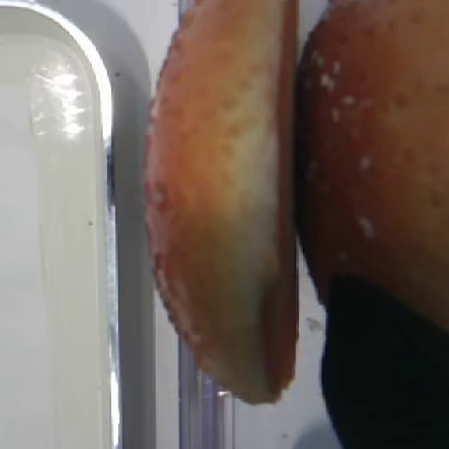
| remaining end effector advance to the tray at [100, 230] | 9.5 cm. |
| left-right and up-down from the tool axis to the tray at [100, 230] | Left by 0.9 cm, down by 2.8 cm. |
